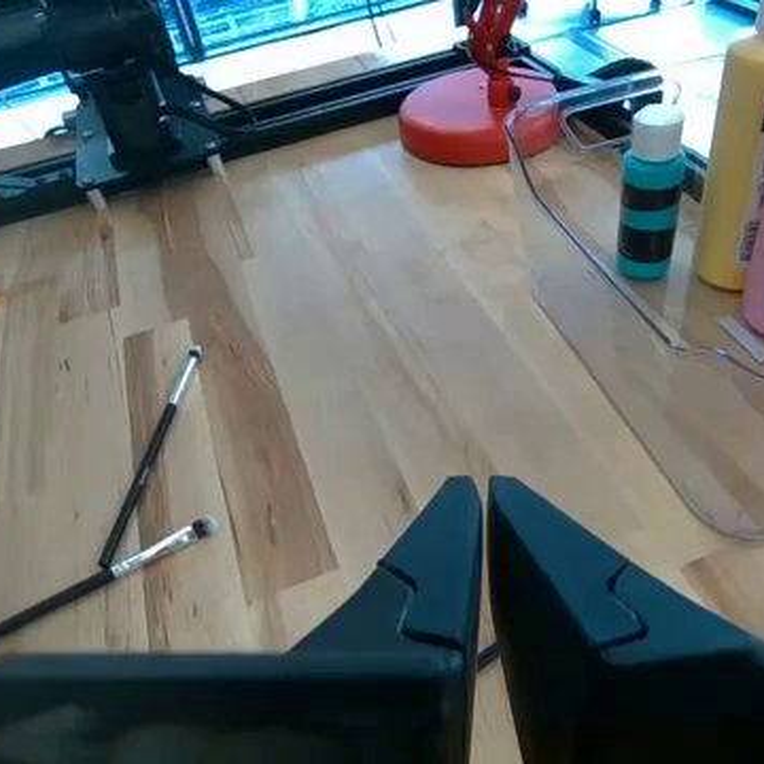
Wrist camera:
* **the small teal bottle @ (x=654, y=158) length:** 0.10 meters
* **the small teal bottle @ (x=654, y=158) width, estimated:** 0.03 meters
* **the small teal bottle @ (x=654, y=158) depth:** 0.38 meters
